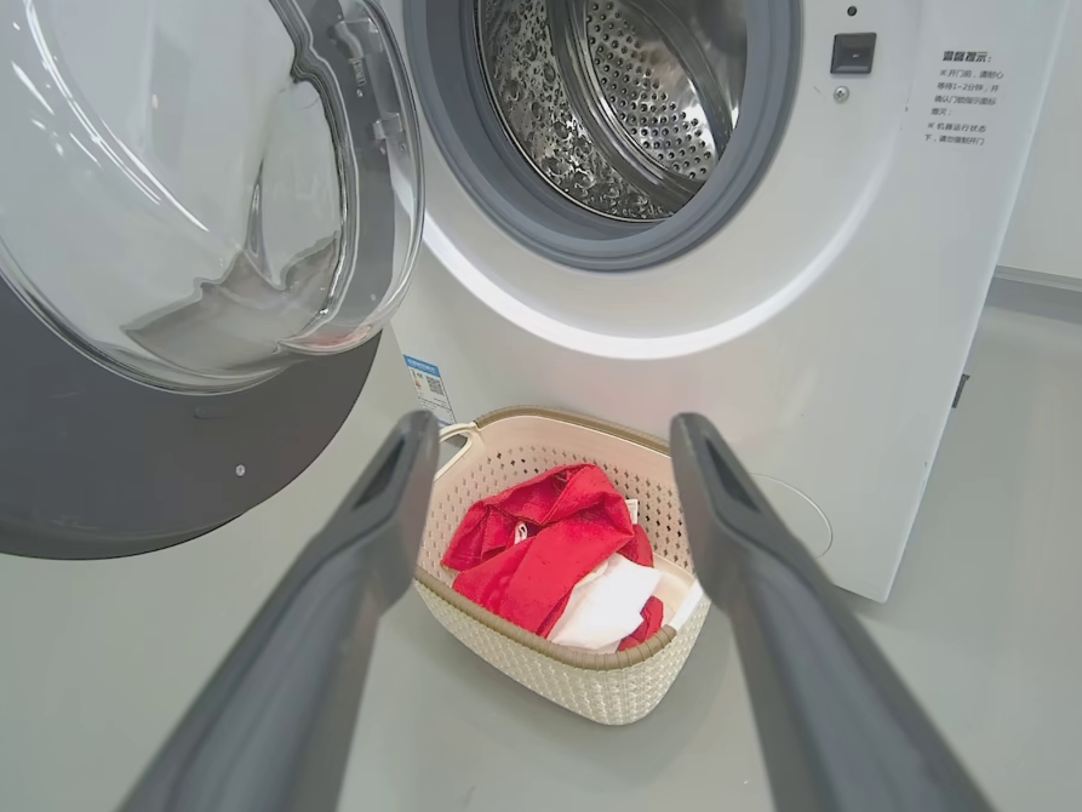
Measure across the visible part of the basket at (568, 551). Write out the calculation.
Physical size: about 25.5 cm
Edges: (542, 696), (593, 421)
Size in the image = sqrt((593 - 542)^2 + (696 - 421)^2) = 280 px
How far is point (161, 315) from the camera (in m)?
0.301
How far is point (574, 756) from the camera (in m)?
0.495
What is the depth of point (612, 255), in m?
0.500
